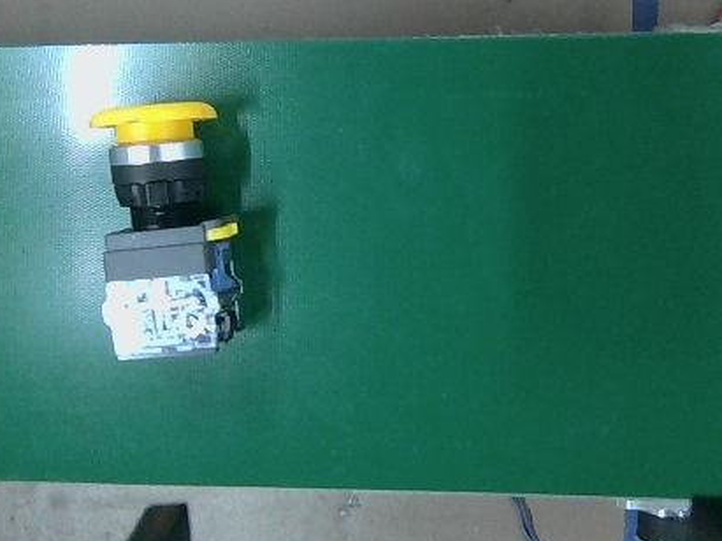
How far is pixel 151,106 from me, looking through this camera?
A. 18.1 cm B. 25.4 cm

B

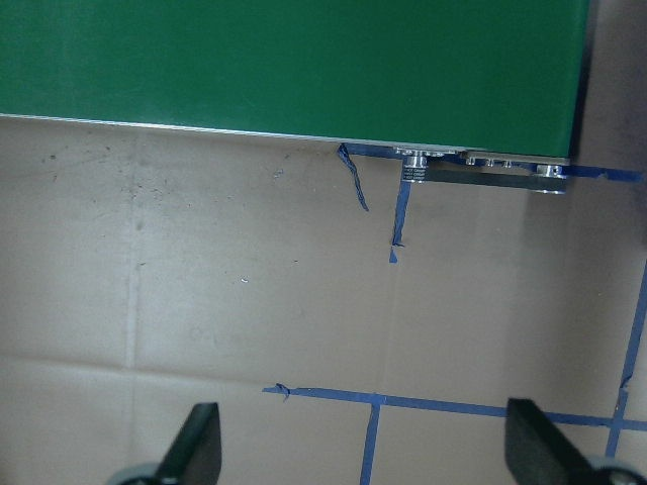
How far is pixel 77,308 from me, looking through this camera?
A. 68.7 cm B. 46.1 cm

B

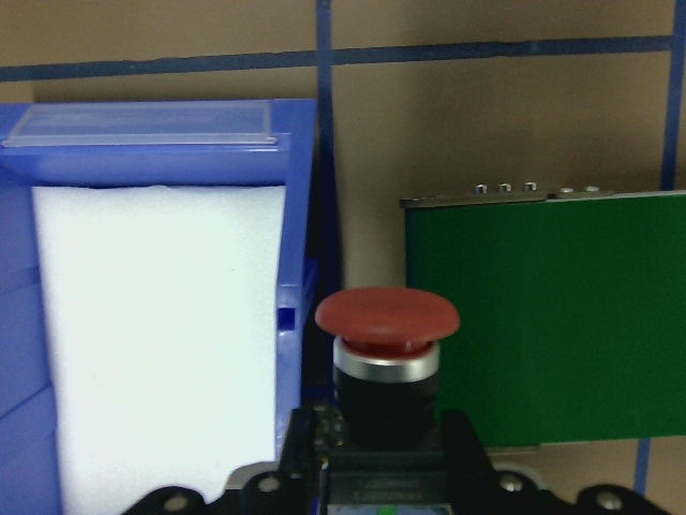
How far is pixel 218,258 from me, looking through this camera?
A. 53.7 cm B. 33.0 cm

B

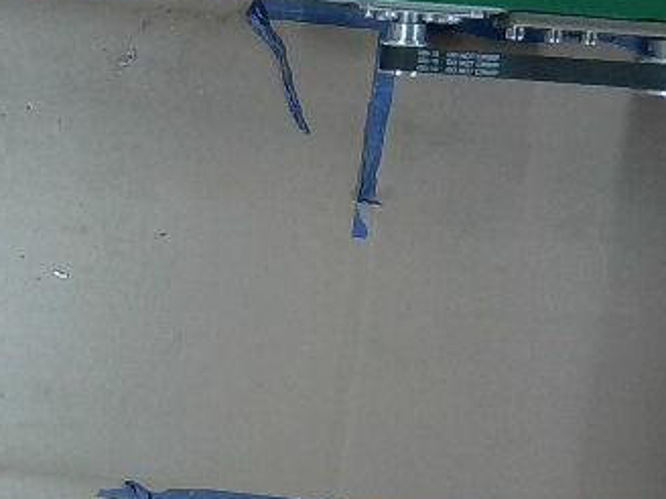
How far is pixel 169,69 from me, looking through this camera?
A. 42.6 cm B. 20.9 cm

A

